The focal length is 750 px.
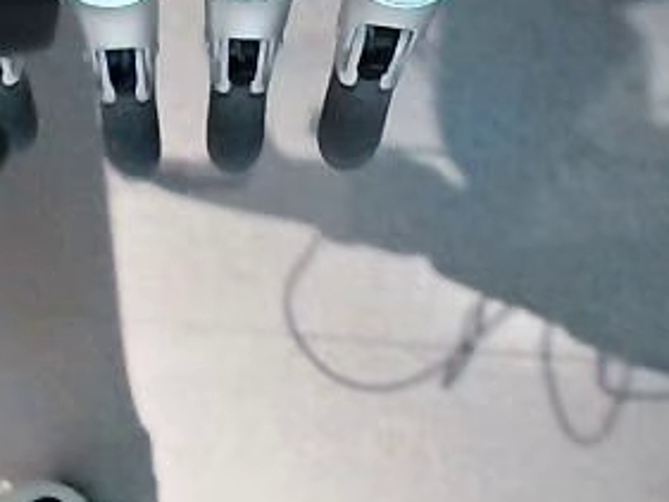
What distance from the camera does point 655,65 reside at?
524mm

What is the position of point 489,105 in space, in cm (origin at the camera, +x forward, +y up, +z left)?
(54.2, 9.2, -9.5)

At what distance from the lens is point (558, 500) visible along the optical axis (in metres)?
0.588

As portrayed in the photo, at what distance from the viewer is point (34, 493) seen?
2.024 feet

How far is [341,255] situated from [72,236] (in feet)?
0.742

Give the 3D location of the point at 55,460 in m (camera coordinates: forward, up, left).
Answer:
(0.670, -0.200, 0.262)

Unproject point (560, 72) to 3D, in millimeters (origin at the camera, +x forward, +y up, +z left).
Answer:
(533, 108, -134)

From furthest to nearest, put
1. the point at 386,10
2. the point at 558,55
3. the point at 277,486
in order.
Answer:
the point at 277,486 > the point at 558,55 > the point at 386,10

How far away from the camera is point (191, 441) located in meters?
0.633

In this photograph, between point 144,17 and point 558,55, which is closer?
point 144,17

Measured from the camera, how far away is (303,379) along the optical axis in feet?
1.972

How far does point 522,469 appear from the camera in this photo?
0.588 m

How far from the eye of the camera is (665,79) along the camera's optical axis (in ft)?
1.721

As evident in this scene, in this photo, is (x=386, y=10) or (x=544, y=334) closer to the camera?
(x=386, y=10)

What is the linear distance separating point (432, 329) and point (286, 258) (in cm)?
11.7

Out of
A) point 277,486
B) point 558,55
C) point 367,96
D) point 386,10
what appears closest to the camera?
point 386,10

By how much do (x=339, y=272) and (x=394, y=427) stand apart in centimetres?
12.8

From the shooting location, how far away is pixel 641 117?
53.0 cm

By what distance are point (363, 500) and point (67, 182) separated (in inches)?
14.00

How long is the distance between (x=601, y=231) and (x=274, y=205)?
21.4cm

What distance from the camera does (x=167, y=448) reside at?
0.640 meters

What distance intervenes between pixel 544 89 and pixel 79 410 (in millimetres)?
446
